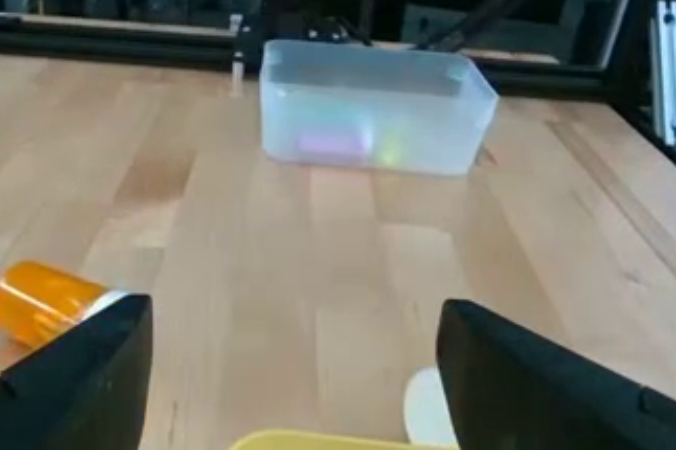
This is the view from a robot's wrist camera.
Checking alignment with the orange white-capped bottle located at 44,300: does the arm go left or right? left
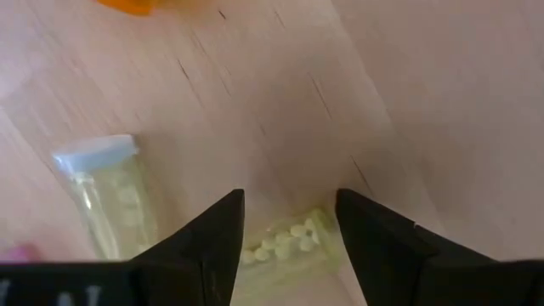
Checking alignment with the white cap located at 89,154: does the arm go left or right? left
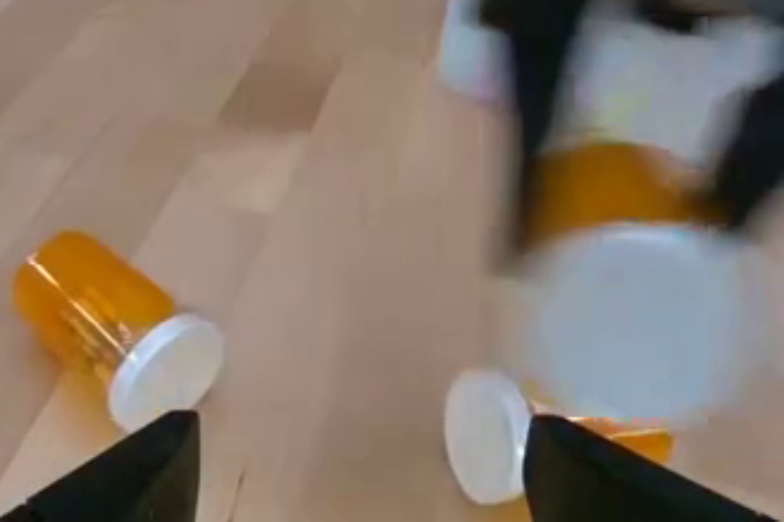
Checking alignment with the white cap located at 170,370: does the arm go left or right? left
